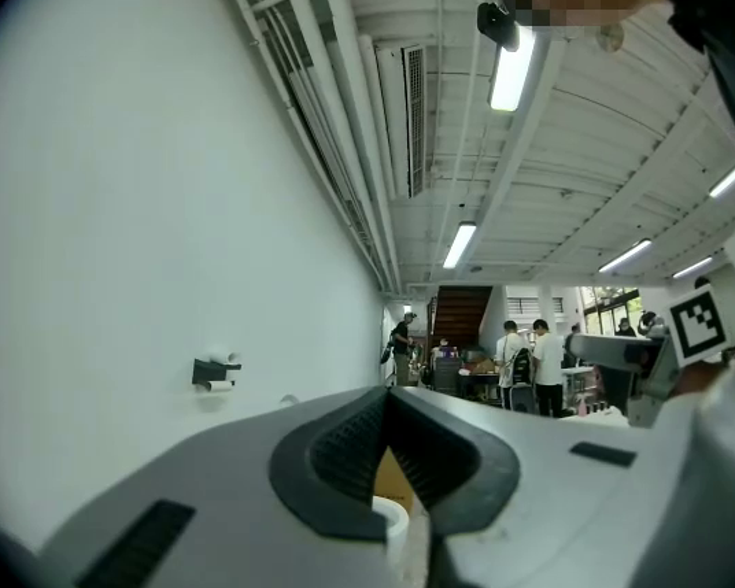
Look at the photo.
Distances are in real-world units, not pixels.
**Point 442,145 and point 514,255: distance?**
about 2.63 metres

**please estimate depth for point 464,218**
about 2.43 metres

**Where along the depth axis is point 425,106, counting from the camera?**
about 1.06 metres

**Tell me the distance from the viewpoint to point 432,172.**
about 1.77 metres

